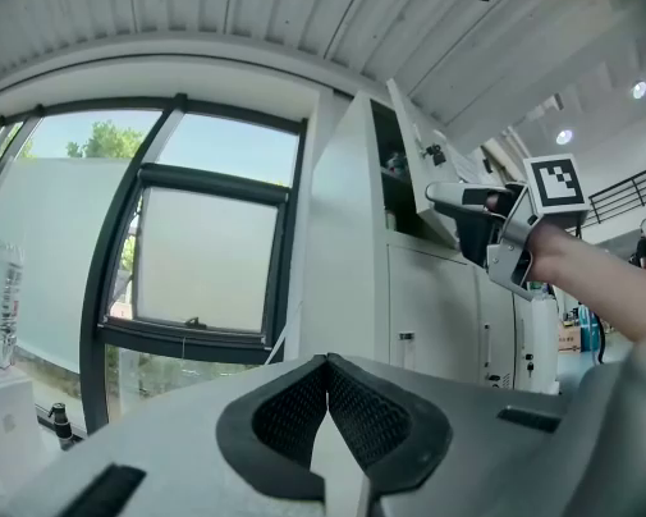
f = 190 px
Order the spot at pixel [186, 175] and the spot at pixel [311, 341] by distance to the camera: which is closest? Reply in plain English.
Between the spot at pixel [186, 175] and the spot at pixel [311, 341], the lens is nearest to the spot at pixel [311, 341].
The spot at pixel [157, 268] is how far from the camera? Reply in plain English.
The range from the camera to the spot at pixel [157, 268] is 850 mm.
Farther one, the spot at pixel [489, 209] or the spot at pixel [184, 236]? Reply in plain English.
For the spot at pixel [489, 209] versus the spot at pixel [184, 236], the deeper object is the spot at pixel [184, 236].
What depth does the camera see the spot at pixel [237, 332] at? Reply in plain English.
From the look of it, the spot at pixel [237, 332] is 939 mm from the camera.
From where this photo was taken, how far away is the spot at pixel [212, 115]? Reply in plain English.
Seen from the camera, the spot at pixel [212, 115] lies at a depth of 1067 mm.
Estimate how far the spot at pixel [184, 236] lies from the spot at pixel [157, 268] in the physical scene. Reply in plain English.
The straight-line distance between the spot at pixel [157, 268] and the spot at pixel [184, 236] is 230 mm.
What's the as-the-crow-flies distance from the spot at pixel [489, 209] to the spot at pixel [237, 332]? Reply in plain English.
Measured in 3D, the distance from the spot at pixel [489, 209] to the spot at pixel [237, 332] is 1093 mm.
